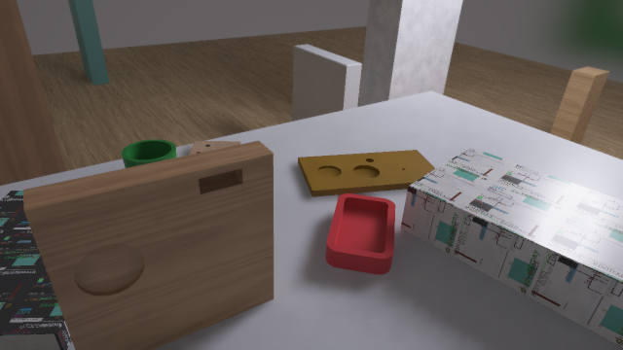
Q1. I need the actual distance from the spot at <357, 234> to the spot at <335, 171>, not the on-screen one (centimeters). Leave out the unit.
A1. 13.1

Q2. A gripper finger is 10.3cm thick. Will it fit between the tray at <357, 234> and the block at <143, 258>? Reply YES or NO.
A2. NO

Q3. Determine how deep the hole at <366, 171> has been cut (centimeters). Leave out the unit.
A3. 0.5

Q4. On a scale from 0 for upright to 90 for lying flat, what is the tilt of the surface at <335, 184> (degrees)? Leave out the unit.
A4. 89

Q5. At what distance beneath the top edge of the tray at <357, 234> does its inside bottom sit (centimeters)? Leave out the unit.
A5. 1.1

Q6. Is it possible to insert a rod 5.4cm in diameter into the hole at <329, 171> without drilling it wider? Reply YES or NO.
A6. NO

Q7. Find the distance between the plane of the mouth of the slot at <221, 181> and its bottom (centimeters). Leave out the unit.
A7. 1.2

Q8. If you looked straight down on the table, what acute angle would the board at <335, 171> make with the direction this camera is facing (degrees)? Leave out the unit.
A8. 76

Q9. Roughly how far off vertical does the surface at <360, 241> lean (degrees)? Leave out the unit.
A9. 90

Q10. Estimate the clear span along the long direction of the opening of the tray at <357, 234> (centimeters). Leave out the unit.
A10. 8.4

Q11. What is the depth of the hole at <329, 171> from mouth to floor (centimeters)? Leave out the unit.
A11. 0.3

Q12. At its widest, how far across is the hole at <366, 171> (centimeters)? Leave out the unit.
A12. 3.3

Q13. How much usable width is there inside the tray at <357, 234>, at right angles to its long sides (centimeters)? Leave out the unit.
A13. 4.5

